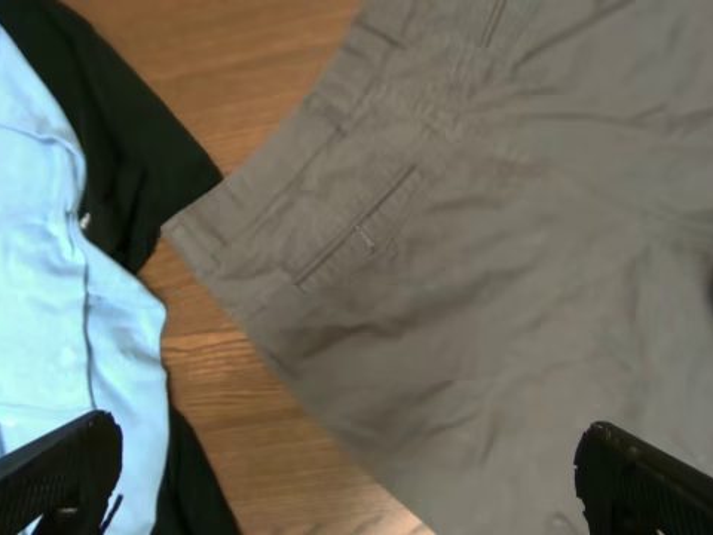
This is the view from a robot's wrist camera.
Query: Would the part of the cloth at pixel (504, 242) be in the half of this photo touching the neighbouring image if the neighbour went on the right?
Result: yes
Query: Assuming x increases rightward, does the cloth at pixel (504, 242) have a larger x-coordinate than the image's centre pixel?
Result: yes
